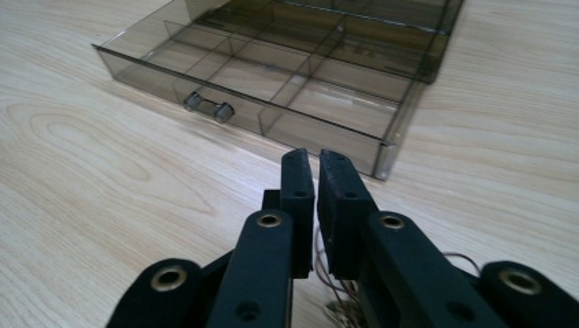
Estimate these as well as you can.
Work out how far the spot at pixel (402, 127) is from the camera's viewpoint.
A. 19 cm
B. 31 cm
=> A. 19 cm
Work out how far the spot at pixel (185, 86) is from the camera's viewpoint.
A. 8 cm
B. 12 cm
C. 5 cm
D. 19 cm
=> D. 19 cm
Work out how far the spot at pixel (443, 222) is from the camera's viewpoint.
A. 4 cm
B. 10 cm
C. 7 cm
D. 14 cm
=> D. 14 cm
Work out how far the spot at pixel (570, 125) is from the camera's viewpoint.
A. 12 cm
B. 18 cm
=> B. 18 cm
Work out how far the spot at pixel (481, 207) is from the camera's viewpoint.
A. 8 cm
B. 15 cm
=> B. 15 cm
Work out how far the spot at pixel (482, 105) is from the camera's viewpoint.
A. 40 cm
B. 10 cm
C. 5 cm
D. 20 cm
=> D. 20 cm
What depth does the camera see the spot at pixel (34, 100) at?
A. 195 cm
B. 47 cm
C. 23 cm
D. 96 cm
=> C. 23 cm
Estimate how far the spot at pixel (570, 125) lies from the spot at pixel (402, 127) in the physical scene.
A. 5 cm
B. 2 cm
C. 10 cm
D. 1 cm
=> C. 10 cm
